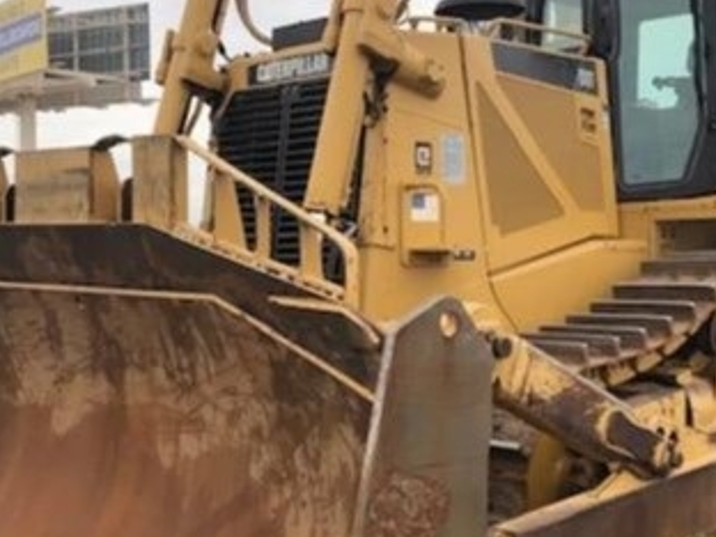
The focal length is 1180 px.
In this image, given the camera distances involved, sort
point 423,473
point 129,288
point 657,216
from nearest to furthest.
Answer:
point 423,473 < point 129,288 < point 657,216

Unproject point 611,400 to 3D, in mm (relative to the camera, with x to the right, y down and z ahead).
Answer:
(897, 467, 4145)

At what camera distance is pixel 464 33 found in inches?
201

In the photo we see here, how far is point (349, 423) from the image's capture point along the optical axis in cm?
350

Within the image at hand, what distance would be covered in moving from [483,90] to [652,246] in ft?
4.36

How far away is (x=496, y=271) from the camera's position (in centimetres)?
509

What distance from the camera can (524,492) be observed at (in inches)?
186

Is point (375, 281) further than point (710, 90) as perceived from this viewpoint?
No

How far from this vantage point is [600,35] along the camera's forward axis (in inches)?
229

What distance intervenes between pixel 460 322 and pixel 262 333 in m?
0.66

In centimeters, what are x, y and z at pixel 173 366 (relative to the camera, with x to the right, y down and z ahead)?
(-63, 34, 407)

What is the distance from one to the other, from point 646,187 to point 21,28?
5747 centimetres

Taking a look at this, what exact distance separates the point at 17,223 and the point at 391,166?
4.80 feet

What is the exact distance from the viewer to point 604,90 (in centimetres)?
573

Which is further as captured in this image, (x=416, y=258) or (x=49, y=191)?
(x=416, y=258)

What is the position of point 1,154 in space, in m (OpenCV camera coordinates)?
(-1.30, -0.41, 4.38)

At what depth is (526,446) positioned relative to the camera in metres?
4.73

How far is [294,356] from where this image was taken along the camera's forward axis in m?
3.60

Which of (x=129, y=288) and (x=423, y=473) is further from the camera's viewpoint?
(x=129, y=288)

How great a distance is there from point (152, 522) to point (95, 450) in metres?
0.47

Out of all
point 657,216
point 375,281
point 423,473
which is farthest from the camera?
point 657,216

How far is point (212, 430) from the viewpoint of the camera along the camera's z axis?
13.1 ft

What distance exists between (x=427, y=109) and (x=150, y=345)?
156cm
